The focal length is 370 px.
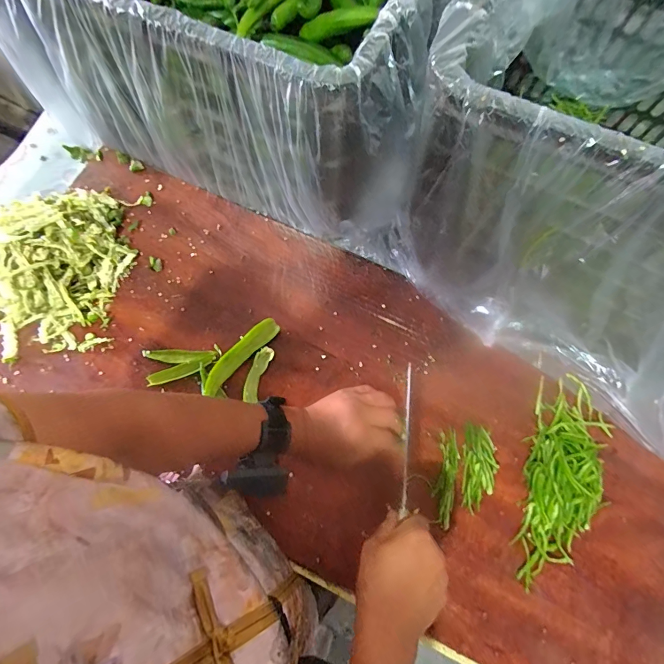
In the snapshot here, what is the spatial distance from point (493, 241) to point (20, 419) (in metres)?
0.427

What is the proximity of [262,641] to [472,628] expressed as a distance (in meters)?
0.299

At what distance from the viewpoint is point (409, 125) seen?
14.61 inches

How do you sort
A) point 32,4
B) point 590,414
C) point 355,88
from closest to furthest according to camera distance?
point 355,88
point 32,4
point 590,414

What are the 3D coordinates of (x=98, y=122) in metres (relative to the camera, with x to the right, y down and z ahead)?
(-0.310, -0.279, 0.497)

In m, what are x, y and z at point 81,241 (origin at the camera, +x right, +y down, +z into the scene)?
(-0.338, -0.122, 0.505)

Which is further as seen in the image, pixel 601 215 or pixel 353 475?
pixel 353 475

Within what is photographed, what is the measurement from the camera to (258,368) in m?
0.495

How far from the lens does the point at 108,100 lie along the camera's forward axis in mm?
479

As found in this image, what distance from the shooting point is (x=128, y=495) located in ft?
0.748

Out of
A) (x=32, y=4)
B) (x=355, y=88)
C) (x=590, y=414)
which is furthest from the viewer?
(x=590, y=414)

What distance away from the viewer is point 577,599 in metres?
0.439

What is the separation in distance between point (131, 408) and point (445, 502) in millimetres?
368

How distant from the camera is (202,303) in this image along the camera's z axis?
52.2 cm

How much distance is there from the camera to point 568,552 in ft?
1.444

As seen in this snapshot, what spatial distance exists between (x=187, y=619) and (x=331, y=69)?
410 mm

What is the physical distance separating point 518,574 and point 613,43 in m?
0.670

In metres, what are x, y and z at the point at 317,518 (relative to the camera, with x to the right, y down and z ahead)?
(-0.018, 0.226, 0.453)

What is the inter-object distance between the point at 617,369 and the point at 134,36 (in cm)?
63.4

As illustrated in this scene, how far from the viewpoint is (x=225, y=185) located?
55.3 centimetres

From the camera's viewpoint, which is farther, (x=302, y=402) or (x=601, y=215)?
(x=302, y=402)

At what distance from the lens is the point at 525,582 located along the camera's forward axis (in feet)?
1.430
